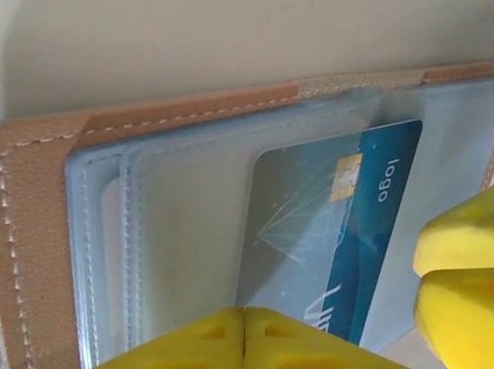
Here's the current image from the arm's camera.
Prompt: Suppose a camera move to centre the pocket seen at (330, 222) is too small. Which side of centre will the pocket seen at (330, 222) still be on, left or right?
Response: right

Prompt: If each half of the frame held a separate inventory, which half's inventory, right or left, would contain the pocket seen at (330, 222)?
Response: right

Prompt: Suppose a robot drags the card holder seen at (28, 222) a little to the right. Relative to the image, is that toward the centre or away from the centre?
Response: toward the centre

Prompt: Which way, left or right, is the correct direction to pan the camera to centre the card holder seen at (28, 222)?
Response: left

